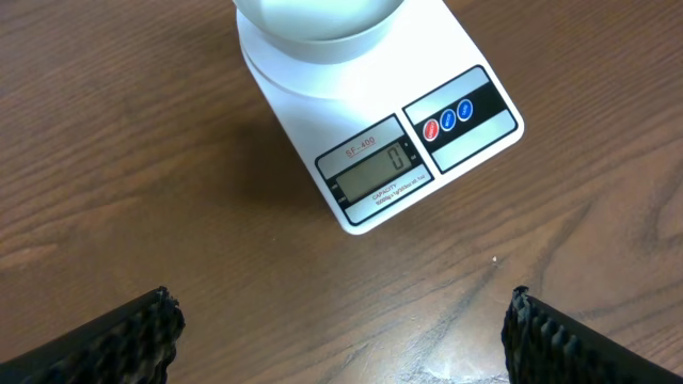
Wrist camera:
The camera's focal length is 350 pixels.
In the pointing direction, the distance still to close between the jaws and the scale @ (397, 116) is 174 millimetres.
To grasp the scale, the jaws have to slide right.
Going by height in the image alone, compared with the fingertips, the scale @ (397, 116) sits higher.
